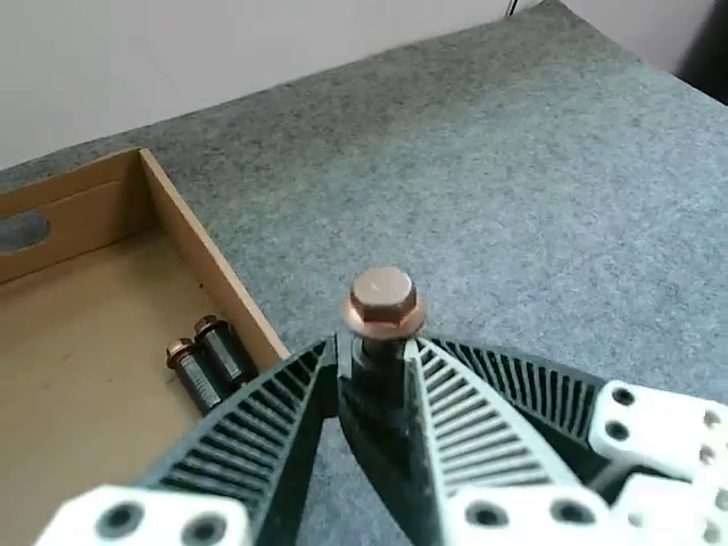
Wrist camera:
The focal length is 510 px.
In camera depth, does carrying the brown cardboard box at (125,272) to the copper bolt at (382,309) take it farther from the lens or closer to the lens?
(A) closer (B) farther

(A) closer

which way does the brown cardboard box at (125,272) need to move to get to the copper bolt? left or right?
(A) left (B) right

(B) right

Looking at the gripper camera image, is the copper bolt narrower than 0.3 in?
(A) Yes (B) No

(B) No

